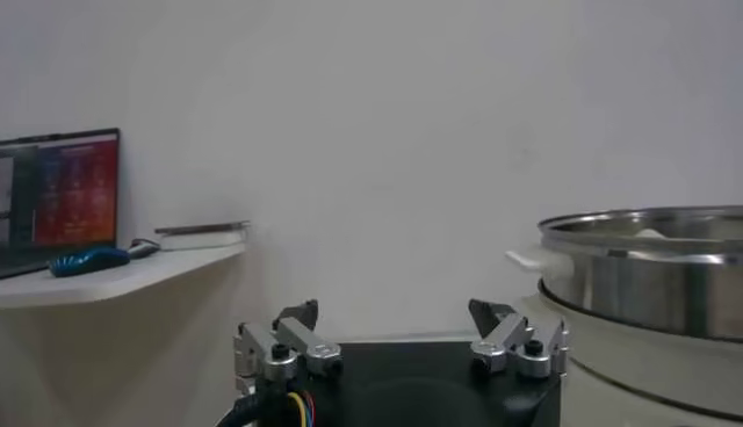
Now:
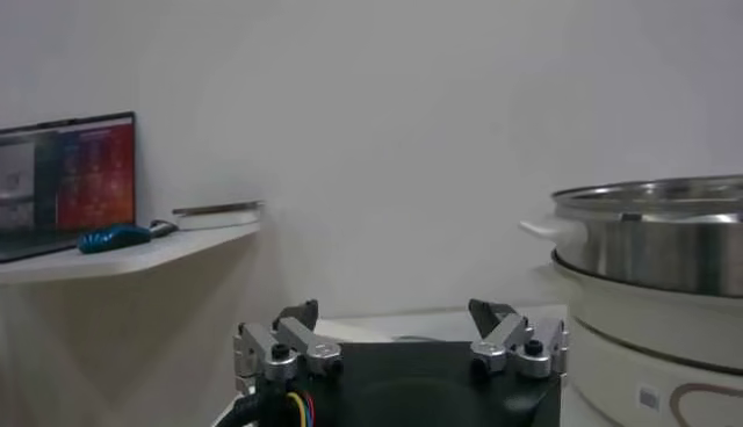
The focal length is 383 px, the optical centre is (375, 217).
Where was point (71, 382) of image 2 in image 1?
[41, 406]
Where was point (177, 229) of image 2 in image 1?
[158, 249]
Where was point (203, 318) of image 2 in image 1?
[184, 340]
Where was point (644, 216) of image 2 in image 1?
[631, 252]
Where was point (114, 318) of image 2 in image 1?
[91, 339]
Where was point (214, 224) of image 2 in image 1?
[197, 244]
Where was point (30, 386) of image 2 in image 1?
out of view
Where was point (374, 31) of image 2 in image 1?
[364, 53]
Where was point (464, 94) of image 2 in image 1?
[453, 117]
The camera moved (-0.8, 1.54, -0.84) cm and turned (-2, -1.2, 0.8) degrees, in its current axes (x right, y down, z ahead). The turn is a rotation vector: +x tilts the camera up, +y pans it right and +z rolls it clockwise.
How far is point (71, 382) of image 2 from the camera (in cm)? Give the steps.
Match in image 1: (41, 406)
Lens distortion: small
Corrected for the turn = (41, 406) rotated by (2, 1.2, -0.8) degrees = (63, 391)
Disparity in y = 391 - 382 = 9 px, too small to triangulate
Depth by eye ≈ 81.6 cm
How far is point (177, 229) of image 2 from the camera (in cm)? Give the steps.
Match in image 1: (158, 249)
Lens distortion: small
Corrected for the turn = (158, 249) rotated by (2, 1.2, -0.8) degrees = (169, 238)
Disparity in y = 238 - 229 = 9 px, too small to triangulate
Depth by eye ≈ 66.1 cm
